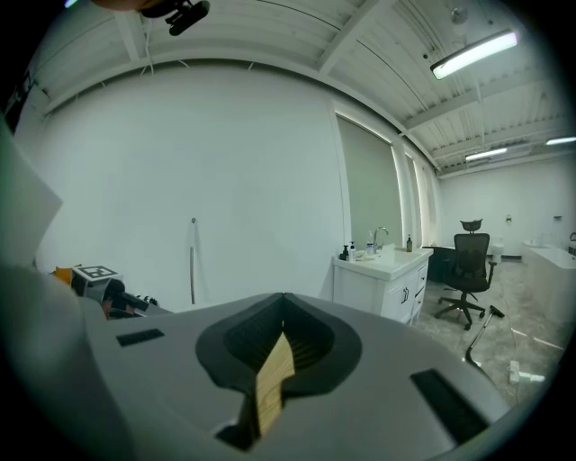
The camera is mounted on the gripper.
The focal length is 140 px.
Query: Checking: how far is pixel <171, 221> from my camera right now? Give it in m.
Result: about 0.662 m
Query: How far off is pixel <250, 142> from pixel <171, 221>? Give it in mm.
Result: about 722 mm
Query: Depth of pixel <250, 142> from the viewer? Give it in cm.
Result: about 83.1 cm
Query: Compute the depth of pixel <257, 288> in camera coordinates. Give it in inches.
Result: about 32.3 in
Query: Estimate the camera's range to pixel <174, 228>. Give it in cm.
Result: about 66.6 cm
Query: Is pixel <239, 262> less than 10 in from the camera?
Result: no
